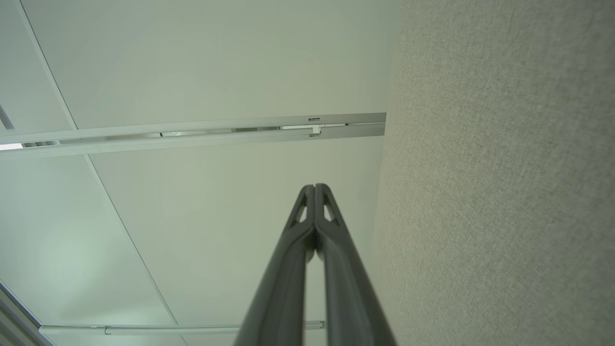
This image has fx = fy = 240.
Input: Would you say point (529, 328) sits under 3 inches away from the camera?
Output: no
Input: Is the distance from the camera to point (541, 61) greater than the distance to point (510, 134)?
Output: no
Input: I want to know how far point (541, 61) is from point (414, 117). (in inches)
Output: 5.2 inches
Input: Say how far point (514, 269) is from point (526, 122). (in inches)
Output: 3.6 inches
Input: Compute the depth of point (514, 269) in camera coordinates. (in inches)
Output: 5.7 inches
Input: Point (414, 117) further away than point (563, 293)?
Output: yes
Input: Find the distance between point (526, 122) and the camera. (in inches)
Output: 5.3 inches
